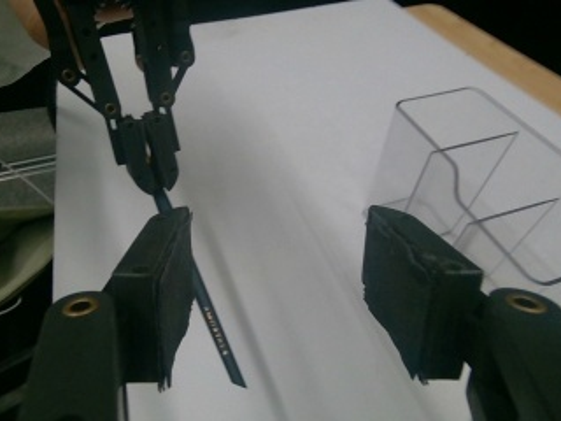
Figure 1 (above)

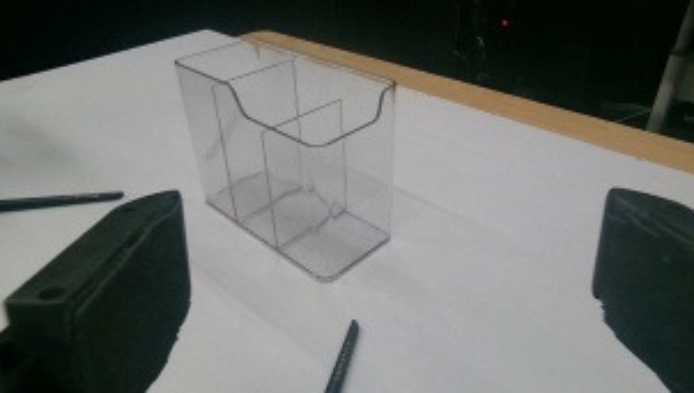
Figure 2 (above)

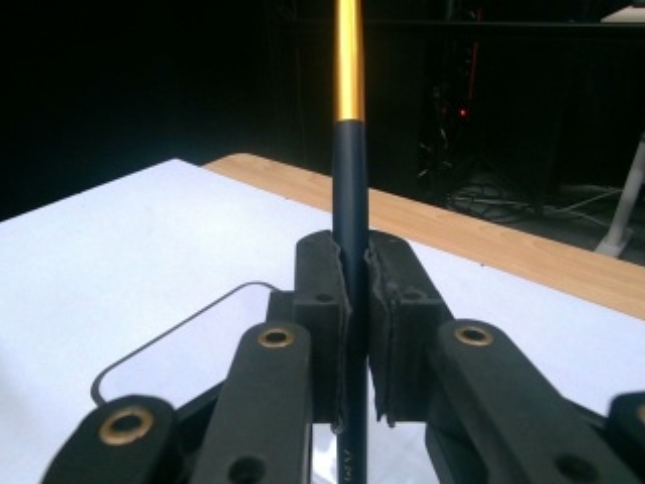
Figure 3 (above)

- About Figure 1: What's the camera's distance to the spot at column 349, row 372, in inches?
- Roughly 9.2 inches.
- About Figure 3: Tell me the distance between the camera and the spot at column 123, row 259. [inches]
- Roughly 14.0 inches.
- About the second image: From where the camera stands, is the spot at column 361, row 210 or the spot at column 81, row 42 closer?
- The spot at column 361, row 210.
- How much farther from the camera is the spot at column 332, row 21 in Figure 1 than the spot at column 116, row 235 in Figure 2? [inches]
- 18.8 inches.
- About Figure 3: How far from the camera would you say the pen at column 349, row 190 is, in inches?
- Roughly 3.6 inches.
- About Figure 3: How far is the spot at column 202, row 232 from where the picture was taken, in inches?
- Roughly 15.3 inches.
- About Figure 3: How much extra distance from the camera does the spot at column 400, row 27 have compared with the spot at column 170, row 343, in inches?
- Roughly 30.2 inches.
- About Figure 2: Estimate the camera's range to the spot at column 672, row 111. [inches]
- Roughly 71.6 inches.
